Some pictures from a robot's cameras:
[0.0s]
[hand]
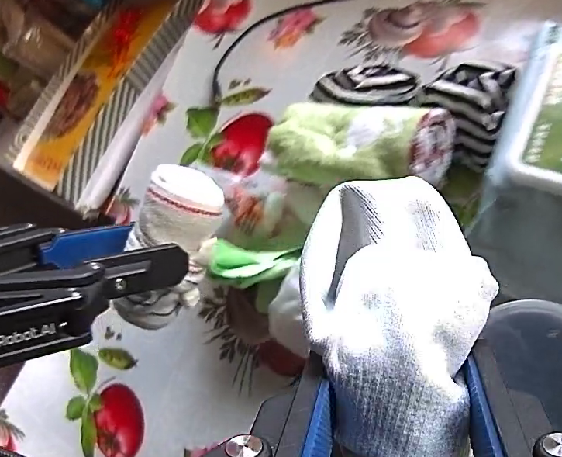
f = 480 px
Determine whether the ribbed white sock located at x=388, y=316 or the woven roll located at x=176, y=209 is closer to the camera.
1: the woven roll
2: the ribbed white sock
2
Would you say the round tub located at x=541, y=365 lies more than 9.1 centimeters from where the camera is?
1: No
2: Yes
2
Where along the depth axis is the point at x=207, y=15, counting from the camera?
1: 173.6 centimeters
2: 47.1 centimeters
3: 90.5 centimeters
2
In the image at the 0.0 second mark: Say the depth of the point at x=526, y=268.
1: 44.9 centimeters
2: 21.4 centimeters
2
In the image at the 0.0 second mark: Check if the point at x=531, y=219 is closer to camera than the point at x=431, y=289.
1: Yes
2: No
2
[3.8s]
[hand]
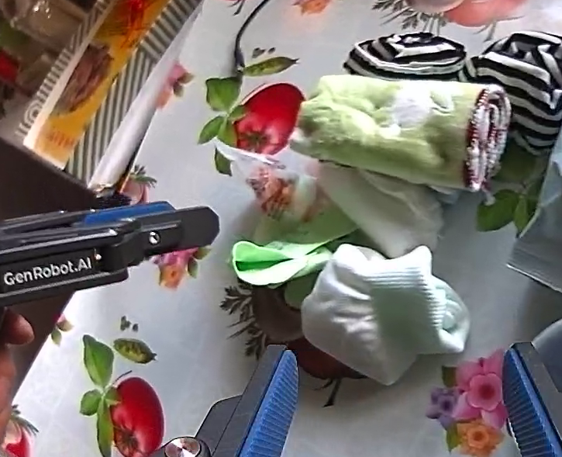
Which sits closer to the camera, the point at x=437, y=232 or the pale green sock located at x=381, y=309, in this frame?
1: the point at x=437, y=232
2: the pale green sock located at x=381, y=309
2
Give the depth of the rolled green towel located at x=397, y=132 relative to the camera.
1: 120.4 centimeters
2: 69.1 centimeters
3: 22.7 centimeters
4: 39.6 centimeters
3
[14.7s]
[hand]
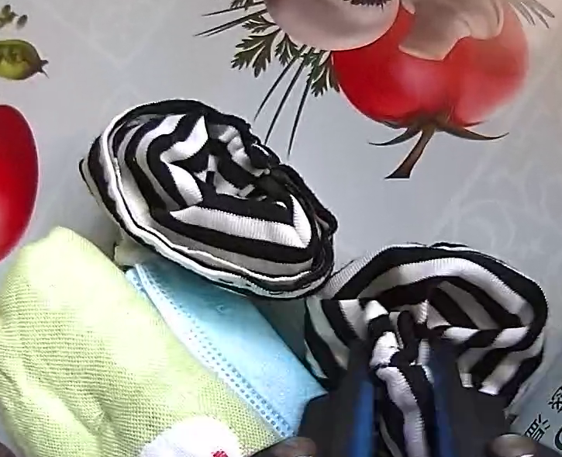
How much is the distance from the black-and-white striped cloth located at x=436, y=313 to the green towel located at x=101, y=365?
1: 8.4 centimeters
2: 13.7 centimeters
1
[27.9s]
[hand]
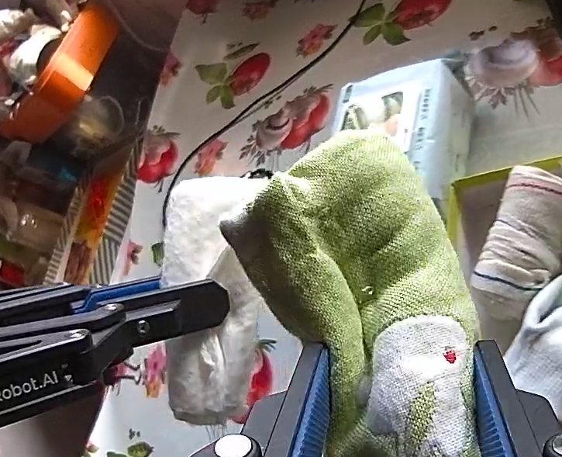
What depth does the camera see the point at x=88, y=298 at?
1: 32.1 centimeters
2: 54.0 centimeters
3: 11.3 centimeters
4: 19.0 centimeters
4
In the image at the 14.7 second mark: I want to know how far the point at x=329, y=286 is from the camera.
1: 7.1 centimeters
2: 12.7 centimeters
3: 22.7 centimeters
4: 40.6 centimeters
2
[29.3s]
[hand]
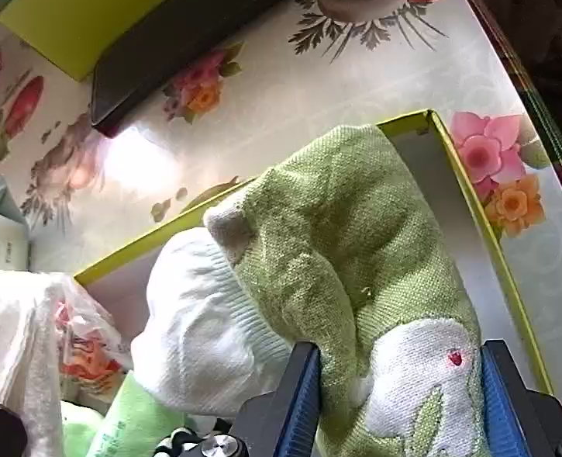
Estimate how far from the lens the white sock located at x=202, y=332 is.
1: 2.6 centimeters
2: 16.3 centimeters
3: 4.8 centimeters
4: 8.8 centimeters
2
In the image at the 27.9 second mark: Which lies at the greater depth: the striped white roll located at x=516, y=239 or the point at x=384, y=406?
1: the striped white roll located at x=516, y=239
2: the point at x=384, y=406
1
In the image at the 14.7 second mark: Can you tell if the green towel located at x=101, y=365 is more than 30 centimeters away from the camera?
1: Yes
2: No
2
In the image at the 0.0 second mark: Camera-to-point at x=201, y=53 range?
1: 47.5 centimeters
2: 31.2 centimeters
1
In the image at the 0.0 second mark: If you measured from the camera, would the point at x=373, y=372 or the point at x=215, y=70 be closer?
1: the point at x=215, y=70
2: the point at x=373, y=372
2
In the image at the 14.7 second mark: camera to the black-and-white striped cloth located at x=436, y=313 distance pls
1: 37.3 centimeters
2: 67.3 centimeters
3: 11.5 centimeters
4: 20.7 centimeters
3
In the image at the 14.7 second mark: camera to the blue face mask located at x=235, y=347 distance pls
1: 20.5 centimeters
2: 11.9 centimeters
2
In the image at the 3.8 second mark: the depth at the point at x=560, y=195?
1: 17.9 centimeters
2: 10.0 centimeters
1
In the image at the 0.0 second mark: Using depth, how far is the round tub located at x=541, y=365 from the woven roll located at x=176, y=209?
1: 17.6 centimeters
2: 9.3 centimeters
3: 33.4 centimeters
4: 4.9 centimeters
1
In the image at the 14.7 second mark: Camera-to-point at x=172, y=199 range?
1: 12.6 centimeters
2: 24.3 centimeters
1
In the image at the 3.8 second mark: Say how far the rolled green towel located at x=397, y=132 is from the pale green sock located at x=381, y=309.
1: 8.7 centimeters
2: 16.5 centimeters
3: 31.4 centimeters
1
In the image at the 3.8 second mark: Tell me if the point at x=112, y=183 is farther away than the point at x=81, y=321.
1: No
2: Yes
2
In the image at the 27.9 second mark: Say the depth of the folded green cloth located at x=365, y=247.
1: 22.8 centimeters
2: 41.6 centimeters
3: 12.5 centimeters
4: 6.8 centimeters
3
